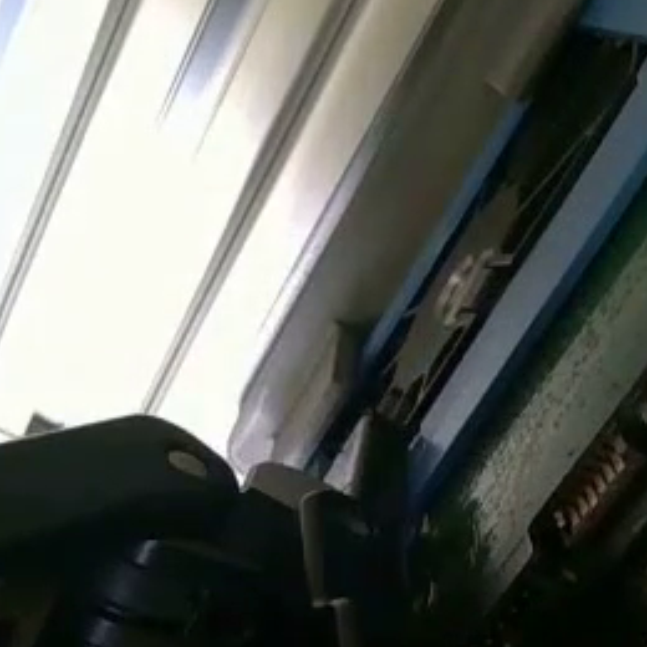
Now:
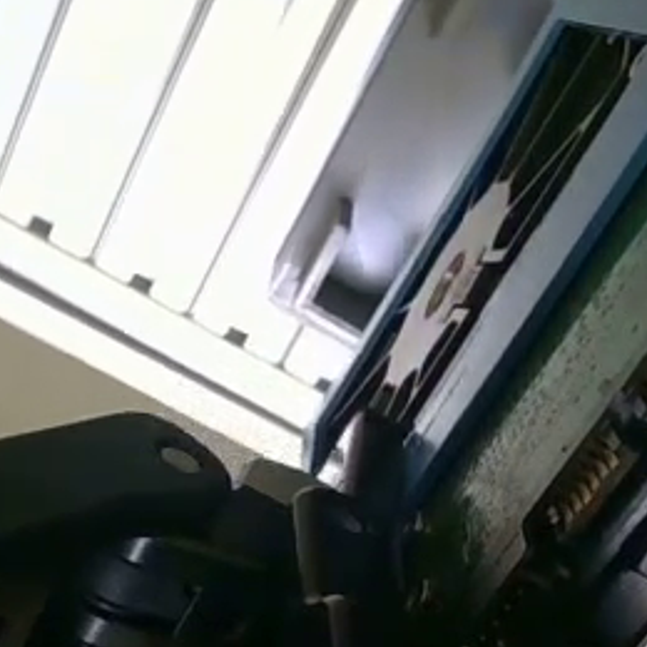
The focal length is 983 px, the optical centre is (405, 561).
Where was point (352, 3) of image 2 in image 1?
[356, 21]
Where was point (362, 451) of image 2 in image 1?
moved
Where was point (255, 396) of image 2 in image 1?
hidden
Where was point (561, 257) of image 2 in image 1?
moved
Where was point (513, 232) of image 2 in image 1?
moved
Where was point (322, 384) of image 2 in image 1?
hidden
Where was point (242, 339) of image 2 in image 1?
hidden
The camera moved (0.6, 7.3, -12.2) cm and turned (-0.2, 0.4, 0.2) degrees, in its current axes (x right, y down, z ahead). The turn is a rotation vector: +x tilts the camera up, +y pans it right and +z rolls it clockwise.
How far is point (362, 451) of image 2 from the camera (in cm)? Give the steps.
Same point in image 1: it moved, so can't triangulate
Depth by eye ≈ 14.3 cm
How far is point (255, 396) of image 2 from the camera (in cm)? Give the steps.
Same point in image 1: hidden, so can't triangulate
Depth by eye ≈ 39.3 cm
